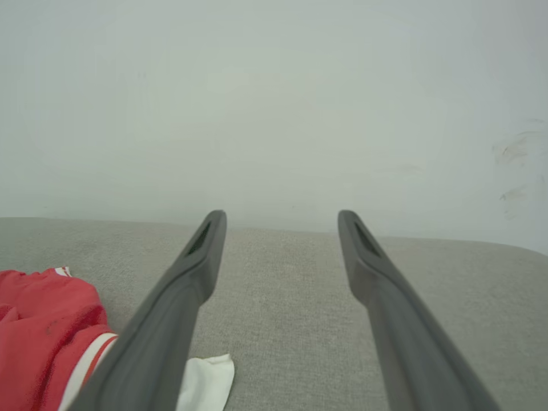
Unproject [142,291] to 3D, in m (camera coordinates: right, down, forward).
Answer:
(-0.147, 0.096, 0.312)

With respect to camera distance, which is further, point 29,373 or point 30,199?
point 30,199

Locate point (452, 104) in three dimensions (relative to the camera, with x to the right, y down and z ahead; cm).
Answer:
(32.7, -18.5, 49.5)

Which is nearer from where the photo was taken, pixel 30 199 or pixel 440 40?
pixel 440 40

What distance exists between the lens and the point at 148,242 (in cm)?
41.7

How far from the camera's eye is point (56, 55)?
584 millimetres

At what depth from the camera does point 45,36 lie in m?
0.571

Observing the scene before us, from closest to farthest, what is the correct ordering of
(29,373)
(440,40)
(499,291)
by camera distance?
1. (29,373)
2. (499,291)
3. (440,40)

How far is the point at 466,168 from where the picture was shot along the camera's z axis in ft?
1.738

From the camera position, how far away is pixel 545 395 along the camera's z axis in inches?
7.93

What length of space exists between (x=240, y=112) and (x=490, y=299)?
50.1 cm

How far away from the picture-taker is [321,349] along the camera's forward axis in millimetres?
241

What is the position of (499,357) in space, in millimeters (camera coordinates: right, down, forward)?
(197, 133, 233)

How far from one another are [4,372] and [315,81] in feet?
1.802

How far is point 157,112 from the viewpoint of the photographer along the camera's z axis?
59.2 cm

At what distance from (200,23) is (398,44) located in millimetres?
365

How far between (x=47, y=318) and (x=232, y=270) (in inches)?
7.23

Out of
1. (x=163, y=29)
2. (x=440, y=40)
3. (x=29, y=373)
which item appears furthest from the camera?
(x=163, y=29)

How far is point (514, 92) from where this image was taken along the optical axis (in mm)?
470

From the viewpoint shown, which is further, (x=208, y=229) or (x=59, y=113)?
(x=59, y=113)

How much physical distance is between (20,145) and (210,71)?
1.786ft

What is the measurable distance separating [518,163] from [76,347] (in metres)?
0.704

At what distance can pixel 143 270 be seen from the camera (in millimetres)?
349
